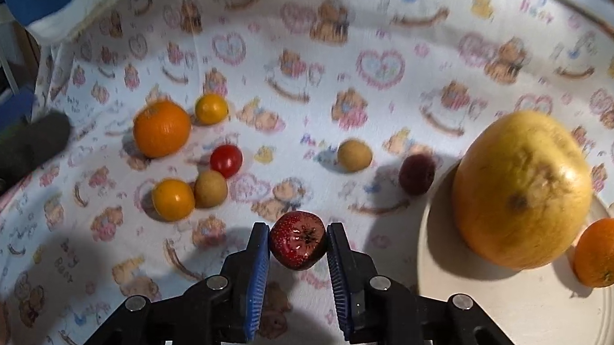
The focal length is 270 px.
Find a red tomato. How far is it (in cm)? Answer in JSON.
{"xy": [226, 160], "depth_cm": 18.3}
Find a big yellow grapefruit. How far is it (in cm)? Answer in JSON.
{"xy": [522, 189], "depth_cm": 8.9}
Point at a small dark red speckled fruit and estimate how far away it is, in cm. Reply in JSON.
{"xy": [298, 239], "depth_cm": 11.0}
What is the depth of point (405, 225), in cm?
15.7
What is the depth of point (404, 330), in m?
0.056
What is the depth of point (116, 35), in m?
0.260
